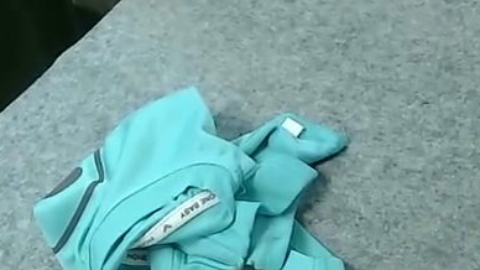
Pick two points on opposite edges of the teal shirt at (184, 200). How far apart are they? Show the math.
Physical size ≈ 16.0 cm
Opposite edges: (40, 200), (300, 200)
Size in pixels = 300 - 40 = 260 px
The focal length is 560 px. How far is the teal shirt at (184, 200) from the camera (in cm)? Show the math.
Distance from the camera = focal length * physical size / size in pixels = 560 * 16.0 / 260 = 34.5 cm
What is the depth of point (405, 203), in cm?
35.3
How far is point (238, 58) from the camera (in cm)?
45.4
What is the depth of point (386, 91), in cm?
40.7
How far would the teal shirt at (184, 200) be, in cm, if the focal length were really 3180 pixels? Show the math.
Distance from the camera = focal length * physical size / size in pixels = 3180 * 16.0 / 260 = 195.7 cm
